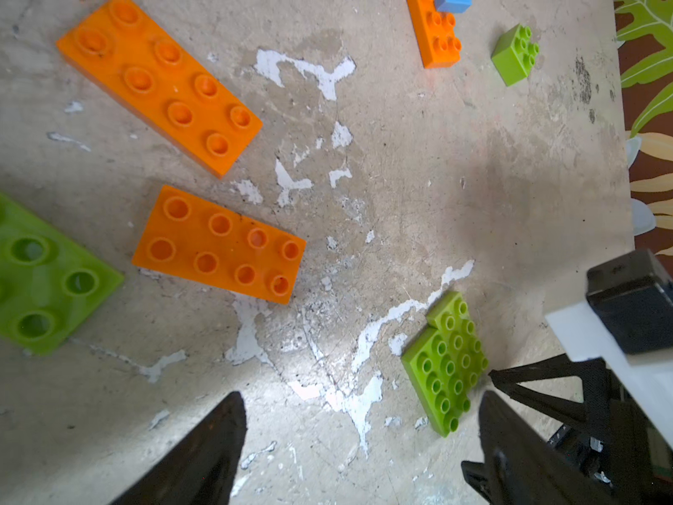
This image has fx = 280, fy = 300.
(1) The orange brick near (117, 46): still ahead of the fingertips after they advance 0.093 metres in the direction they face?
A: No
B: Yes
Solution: A
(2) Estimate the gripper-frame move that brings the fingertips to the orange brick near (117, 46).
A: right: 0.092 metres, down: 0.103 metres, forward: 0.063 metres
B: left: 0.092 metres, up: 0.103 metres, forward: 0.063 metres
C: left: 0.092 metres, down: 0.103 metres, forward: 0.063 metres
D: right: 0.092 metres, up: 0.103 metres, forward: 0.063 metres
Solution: B
